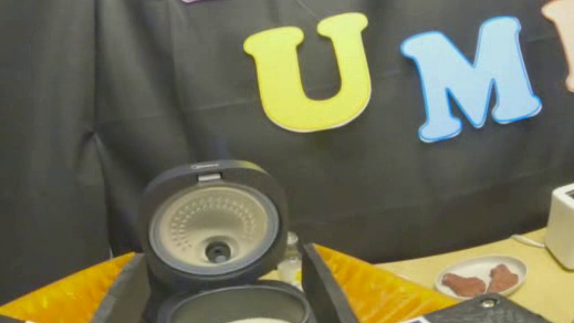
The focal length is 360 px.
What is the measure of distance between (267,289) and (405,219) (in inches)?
20.12

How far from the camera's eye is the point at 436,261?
89.5cm

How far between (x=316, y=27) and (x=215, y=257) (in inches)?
28.30

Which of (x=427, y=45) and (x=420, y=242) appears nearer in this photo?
(x=427, y=45)

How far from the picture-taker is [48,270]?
0.804 metres

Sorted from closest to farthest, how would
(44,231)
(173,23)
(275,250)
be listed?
(275,250) → (44,231) → (173,23)

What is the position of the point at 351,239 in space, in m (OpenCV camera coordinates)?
(0.185, 0.258, 0.984)

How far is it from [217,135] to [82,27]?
0.677 metres

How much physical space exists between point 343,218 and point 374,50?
0.524 meters

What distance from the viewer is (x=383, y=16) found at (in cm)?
87.2

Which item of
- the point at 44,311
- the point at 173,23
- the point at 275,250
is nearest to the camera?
the point at 44,311

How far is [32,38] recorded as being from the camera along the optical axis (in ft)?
2.657

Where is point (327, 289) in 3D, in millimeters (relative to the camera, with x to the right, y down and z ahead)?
(17, 56, 128)

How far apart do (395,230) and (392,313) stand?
0.906 metres

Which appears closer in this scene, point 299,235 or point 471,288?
point 471,288

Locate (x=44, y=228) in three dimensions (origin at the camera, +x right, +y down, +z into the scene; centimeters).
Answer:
(-65.4, 26.2, 82.0)

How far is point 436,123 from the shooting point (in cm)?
88.3

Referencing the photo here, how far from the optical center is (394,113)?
0.906 meters

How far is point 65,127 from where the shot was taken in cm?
93.4

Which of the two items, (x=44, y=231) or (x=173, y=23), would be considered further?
(x=173, y=23)

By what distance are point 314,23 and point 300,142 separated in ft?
1.238

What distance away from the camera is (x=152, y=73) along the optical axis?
1.035 m

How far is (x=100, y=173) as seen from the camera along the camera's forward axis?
1.050 metres
